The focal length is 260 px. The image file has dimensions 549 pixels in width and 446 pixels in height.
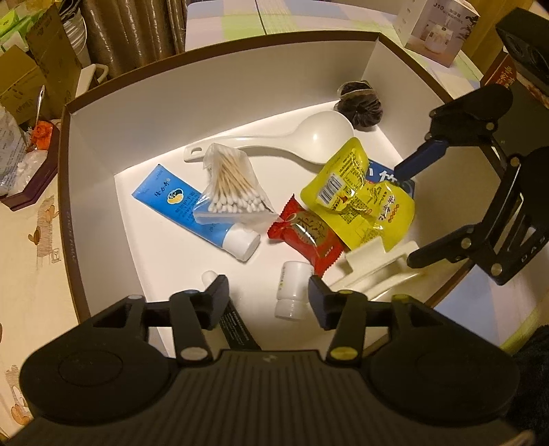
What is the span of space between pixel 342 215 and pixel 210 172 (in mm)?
127

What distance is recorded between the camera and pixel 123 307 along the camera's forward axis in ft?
0.269

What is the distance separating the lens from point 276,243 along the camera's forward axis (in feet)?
0.792

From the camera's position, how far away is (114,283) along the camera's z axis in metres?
0.159

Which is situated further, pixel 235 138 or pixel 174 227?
pixel 235 138

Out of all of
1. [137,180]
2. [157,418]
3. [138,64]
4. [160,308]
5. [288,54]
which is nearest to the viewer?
[157,418]

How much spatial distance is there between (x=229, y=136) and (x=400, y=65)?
215 millimetres

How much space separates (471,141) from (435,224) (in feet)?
0.429

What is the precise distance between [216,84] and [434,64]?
21.26 inches

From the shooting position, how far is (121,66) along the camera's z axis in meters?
1.187

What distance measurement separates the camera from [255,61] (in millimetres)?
209

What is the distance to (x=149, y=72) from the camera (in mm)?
170

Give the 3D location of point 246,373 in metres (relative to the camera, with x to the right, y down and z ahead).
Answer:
(-0.006, 0.037, 0.053)

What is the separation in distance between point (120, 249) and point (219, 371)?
0.189m

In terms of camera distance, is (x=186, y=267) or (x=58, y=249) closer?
(x=186, y=267)

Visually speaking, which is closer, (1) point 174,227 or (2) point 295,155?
(1) point 174,227

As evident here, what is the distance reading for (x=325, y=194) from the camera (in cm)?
21.3

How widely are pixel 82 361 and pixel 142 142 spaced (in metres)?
0.238

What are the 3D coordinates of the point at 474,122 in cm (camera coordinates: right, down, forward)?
(15.9, -7.4, 14.0)

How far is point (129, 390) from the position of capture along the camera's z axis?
41 millimetres

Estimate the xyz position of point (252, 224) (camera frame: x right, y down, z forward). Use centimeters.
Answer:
(-1.5, 0.5, 22.0)

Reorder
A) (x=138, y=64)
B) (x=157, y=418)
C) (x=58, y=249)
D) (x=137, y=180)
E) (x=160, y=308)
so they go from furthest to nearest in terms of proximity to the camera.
(x=138, y=64)
(x=58, y=249)
(x=137, y=180)
(x=160, y=308)
(x=157, y=418)

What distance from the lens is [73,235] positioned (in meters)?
0.122
